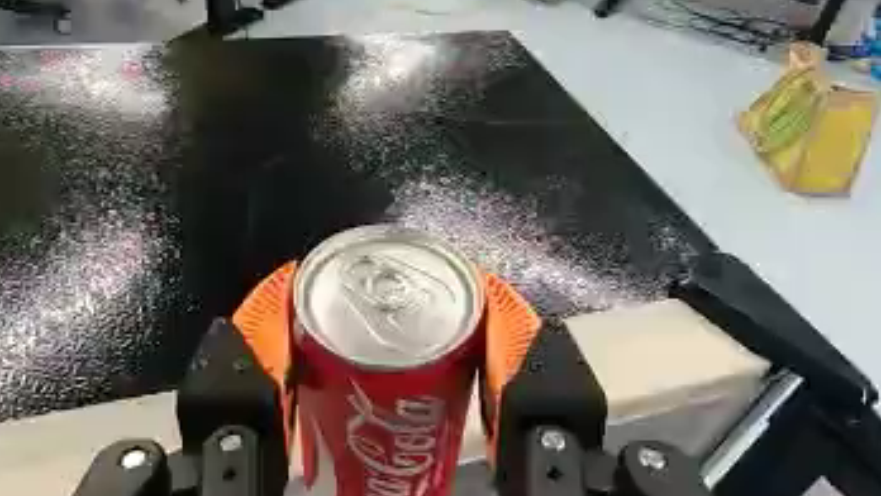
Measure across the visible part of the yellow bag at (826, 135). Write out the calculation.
Actual size ≈ 35.2 cm
Endpoints: (770, 92), (860, 162)
Apparent size = √((860 - 770)² + (162 - 92)²) = 114 px
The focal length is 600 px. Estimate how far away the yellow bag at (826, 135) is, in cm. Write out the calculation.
Distance from the camera = focal length · actual size / apparent size = 600 · 35.2 / 114 = 185.3 cm
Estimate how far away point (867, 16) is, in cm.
265.5
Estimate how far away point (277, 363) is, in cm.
14.9
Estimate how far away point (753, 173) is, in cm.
193.5
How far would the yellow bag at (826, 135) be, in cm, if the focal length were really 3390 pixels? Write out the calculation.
Distance from the camera = focal length · actual size / apparent size = 3390 · 35.2 / 114 = 1046.7 cm
